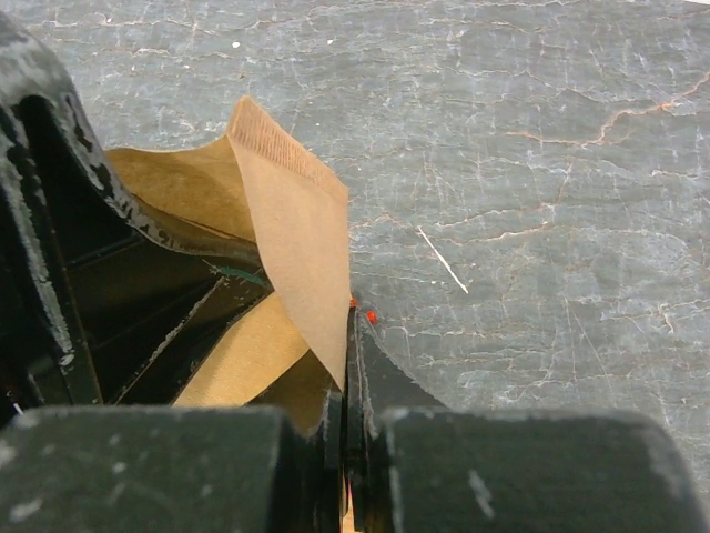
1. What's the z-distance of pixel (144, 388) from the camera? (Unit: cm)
12.2 cm
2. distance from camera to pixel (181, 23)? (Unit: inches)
20.0 in
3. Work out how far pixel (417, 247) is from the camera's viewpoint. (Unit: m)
0.396 m
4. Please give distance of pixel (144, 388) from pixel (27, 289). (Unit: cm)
5.6 cm
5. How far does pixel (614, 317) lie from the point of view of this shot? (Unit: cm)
36.0 cm
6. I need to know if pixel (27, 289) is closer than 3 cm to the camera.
no
